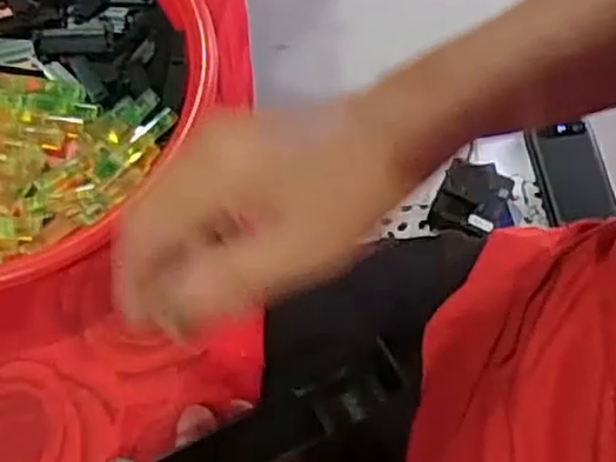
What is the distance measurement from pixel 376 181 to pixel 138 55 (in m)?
0.210

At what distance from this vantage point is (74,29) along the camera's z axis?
454 millimetres

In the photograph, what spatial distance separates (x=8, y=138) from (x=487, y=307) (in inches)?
10.64

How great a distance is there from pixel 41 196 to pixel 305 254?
192 mm

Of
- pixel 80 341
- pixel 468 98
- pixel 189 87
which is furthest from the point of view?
pixel 189 87

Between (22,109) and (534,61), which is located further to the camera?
(22,109)

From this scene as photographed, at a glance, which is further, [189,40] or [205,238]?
[189,40]

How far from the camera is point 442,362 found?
39.7 cm

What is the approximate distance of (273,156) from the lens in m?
0.288

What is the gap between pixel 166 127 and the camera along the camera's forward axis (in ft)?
1.394

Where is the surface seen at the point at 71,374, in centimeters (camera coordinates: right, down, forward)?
(-11.3, 6.8, 38.3)

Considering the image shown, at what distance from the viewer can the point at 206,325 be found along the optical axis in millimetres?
289

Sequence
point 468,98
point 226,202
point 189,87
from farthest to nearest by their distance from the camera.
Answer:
point 189,87, point 468,98, point 226,202

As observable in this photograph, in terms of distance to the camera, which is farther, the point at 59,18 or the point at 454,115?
the point at 59,18

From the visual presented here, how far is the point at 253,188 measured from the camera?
0.934ft

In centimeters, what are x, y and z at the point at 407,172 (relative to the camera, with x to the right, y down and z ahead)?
(3.8, -2.3, 30.2)

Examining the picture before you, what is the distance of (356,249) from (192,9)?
21.5 cm

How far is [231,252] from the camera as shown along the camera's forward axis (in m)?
0.287

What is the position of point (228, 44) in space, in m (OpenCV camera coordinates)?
(-0.051, -0.119, 0.501)

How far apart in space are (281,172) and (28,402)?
18.2 centimetres

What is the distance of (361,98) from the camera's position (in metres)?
0.314

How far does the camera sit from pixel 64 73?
0.443 metres

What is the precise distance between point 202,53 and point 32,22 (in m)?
0.106
